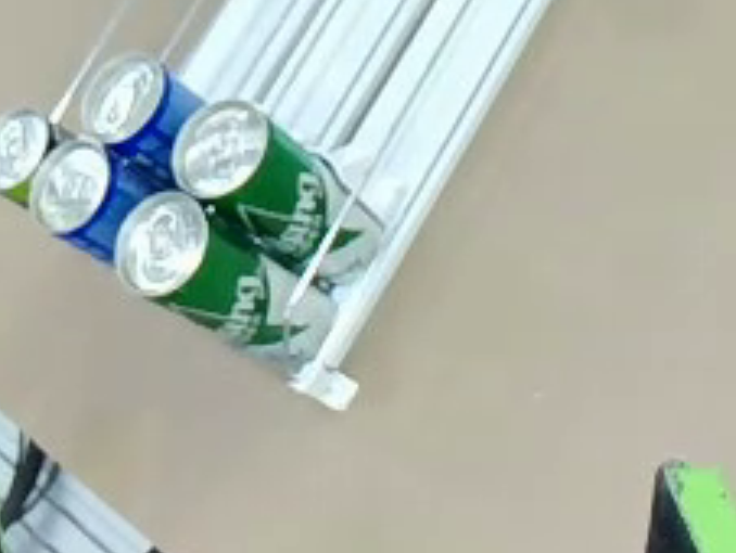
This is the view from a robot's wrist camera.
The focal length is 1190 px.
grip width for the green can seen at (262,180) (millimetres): 49
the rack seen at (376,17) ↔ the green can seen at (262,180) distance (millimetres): 206
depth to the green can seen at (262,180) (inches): 21.7
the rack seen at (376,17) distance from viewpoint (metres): 0.725
